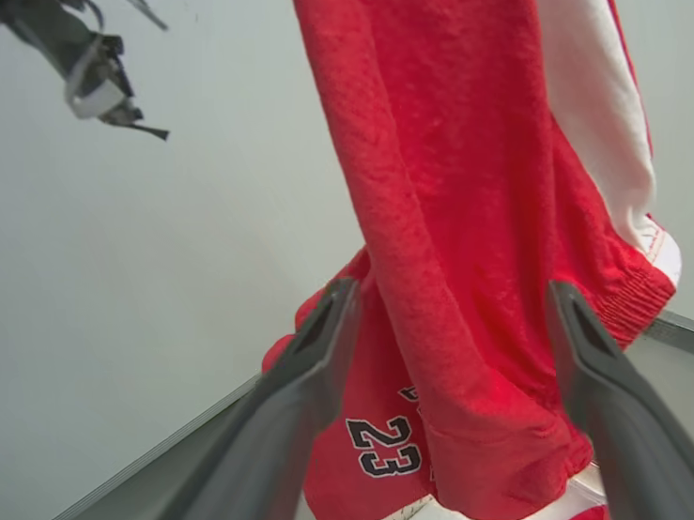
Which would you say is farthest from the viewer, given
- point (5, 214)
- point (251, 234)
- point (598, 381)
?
point (251, 234)

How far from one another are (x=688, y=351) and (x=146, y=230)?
2.550 ft

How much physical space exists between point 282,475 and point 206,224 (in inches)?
20.21

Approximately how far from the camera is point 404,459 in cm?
22.4

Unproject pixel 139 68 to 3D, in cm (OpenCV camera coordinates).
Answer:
(-19.0, -17.9, 46.2)

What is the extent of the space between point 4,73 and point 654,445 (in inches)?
19.95

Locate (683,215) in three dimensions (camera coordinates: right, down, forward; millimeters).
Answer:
(446, -59, 539)

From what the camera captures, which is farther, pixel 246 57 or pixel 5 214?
pixel 246 57

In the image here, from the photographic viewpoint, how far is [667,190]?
1.766 feet

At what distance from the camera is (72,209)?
1.551 ft

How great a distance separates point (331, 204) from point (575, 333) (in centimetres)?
59.5

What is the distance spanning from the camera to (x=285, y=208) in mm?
620

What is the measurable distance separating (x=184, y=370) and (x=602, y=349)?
1.940 feet

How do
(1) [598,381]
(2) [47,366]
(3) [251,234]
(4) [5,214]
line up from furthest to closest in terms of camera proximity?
(3) [251,234], (2) [47,366], (4) [5,214], (1) [598,381]

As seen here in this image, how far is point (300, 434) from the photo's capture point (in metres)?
0.079

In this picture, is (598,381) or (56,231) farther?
(56,231)

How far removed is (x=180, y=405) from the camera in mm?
622

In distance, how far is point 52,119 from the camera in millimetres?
443

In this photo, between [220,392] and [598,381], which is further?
[220,392]

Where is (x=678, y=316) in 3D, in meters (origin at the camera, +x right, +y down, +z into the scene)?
(0.490, 0.086, 0.604)

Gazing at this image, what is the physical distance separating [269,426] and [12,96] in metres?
0.462

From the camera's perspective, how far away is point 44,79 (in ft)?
1.409

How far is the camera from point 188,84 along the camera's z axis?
1.617ft
